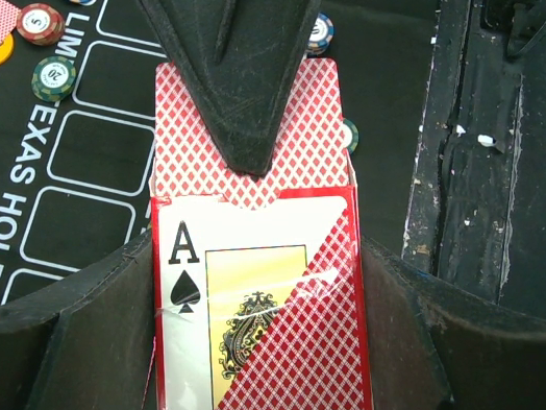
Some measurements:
**Taking 17 cm as the threshold, is the point at <132, 139> beyond it from the camera? Reply YES or NO.**
YES

**depth from camera for the point at <94, 22>
Measure in cm.**
41.2 cm

**Which lies at a shorter distance from the camera: the point at <94, 68> or the point at <278, 21>?**
the point at <278, 21>

